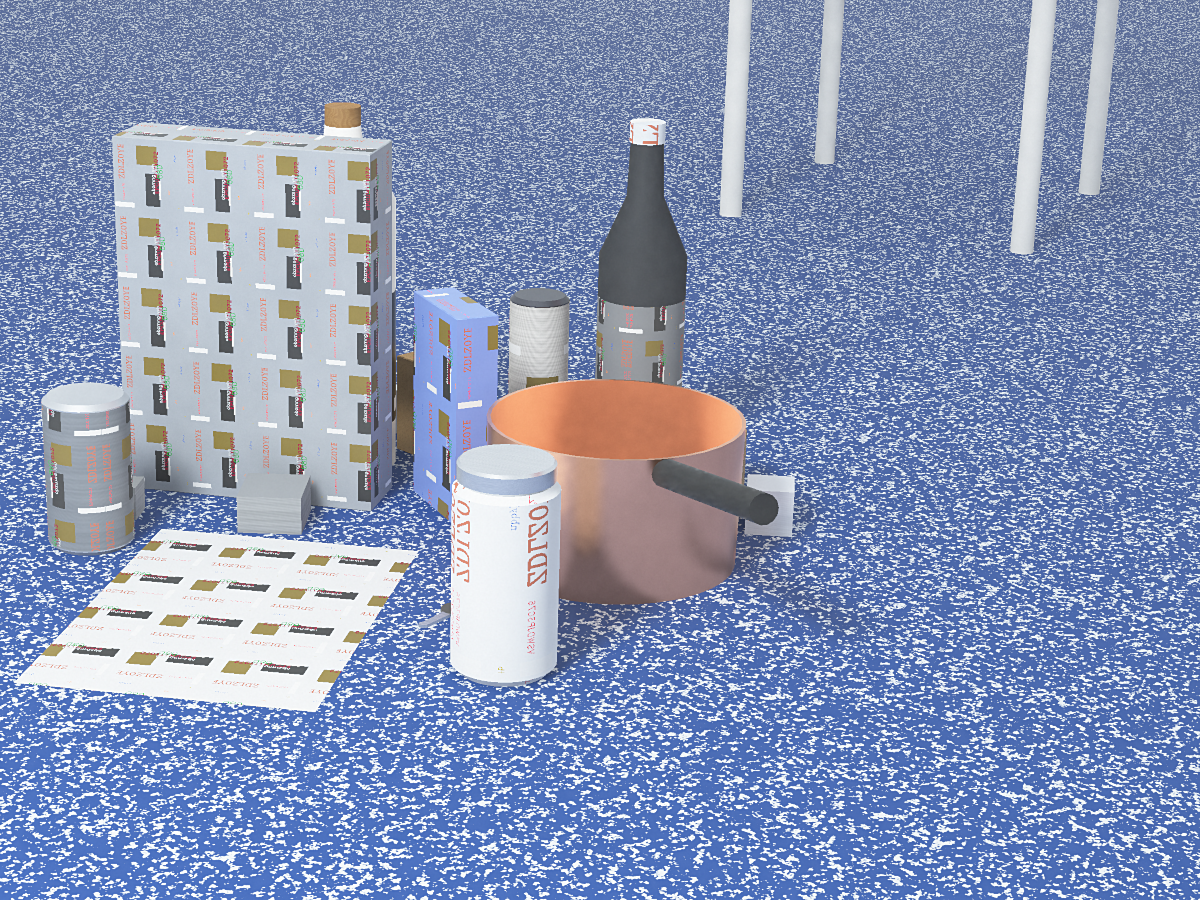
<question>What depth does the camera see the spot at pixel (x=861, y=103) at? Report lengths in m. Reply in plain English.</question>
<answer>The spot at pixel (x=861, y=103) appears at a camera distance of 3.71 metres.</answer>
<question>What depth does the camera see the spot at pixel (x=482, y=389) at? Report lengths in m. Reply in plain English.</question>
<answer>The spot at pixel (x=482, y=389) appears at a camera distance of 1.82 metres.</answer>
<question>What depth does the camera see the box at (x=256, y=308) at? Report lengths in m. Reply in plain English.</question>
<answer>The box at (x=256, y=308) appears at a camera distance of 1.83 metres.</answer>
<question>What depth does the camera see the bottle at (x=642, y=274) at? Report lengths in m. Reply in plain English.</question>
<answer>The bottle at (x=642, y=274) appears at a camera distance of 1.92 metres.</answer>
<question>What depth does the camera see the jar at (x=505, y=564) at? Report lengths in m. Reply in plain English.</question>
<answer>The jar at (x=505, y=564) appears at a camera distance of 1.52 metres.</answer>
